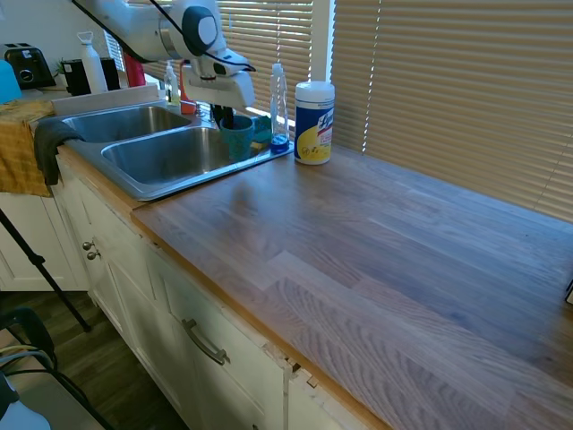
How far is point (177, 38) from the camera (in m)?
0.635
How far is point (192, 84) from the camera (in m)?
0.846
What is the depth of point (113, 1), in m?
0.591
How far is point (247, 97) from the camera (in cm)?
77.6
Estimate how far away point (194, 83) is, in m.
0.841
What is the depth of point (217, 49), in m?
0.742
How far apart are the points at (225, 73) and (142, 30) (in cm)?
17.0
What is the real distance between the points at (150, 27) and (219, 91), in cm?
19.9
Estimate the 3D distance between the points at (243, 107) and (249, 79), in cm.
6.0
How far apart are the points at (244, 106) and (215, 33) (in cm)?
15.5
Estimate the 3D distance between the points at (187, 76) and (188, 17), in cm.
22.3
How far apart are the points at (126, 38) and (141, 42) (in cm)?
2.6
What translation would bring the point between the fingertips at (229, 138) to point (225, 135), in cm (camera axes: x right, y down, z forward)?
-1.0, -0.4, -1.2
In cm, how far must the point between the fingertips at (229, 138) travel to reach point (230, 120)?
5.5
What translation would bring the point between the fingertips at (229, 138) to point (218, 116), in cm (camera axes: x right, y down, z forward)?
-1.9, -4.6, -4.4
